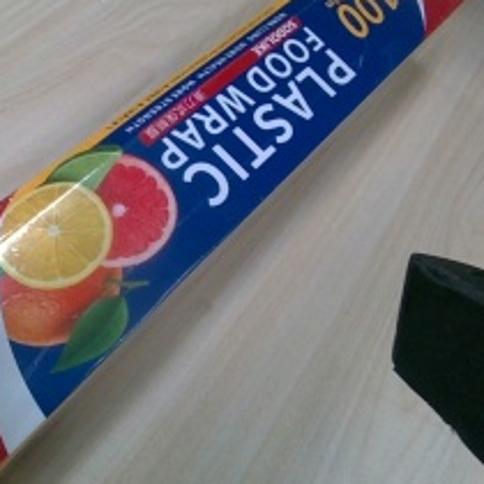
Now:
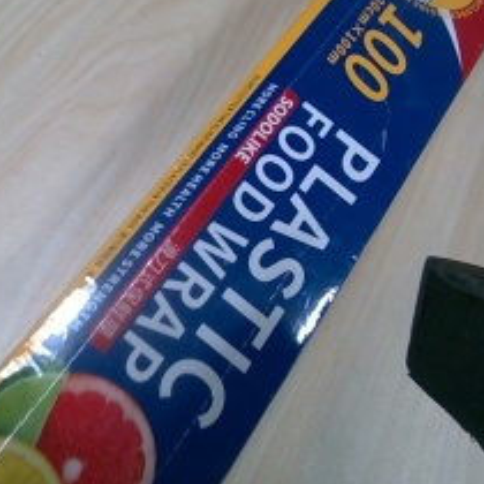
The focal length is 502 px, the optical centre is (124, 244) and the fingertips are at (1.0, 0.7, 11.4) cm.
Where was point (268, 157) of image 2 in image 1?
[274, 55]
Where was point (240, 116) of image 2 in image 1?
[257, 28]
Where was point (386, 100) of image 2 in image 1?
[365, 38]
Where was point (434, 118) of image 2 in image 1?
[399, 56]
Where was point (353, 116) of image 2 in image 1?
[340, 43]
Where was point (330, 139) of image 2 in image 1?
[321, 53]
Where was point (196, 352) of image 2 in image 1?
[211, 160]
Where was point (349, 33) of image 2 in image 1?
out of view
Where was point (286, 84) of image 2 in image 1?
[293, 13]
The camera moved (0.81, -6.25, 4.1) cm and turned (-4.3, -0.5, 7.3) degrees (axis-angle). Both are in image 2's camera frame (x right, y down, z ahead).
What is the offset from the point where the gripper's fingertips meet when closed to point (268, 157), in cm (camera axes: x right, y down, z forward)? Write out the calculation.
Same point in image 1: (274, 55)
Lens distortion: small
Without the rotation = (274, 55) rotated by (4.3, 0.5, -7.3) degrees = (255, -9)
Parallax in y = -9 - 157 = -166 px
Pixels from centre = -9 - 244 = -253 px
Depth = (focal length · move down - pixels from centre · move ahead) / parallax = (502 · (-6.25) - (-253) · 4.1) / (-166) = (-3137.5 - (-1037.3)) / (-166) = -2100.2 / (-166) = 12.7 cm
Right of the camera = (x - centre x) · depth / focal length = (268 - 124) · 12.7 / 502 = 3.6 cm
Down from the camera = (y - centre y) · depth / focal length = (157 - 244) · 12.7 / 502 = -2.2 cm
Offset = (right, down, depth) - fingertips = (3.6, -2.2, 12.7) - (1.0, 0.7, 11.4) = (2.6, -2.9, 1.3) cm
Between the fingers? no
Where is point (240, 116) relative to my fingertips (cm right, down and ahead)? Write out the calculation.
Same point in image 1: (257, 28)
Lens distortion: small
Without the rotation = (257, 28) rotated by (4.3, 0.5, -7.3) degrees = (235, -35)
Parallax in y = -35 - 116 = -151 px
Pixels from centre = -35 - 244 = -279 px
Depth = (focal length · move down - pixels from centre · move ahead) / parallax = (502 · (-6.25) - (-279) · 4.1) / (-151) = (-3137.5 - (-1143.9)) / (-151) = -1993.6 / (-151) = 13.2 cm
Right of the camera = (x - centre x) · depth / focal length = (240 - 124) · 13.2 / 502 = 3.1 cm
Down from the camera = (y - centre y) · depth / focal length = (116 - 244) · 13.2 / 502 = -3.4 cm
Offset = (right, down, depth) - fingertips = (3.1, -3.4, 13.2) - (1.0, 0.7, 11.4) = (2.1, -4.1, 1.8) cm
Between the fingers? no
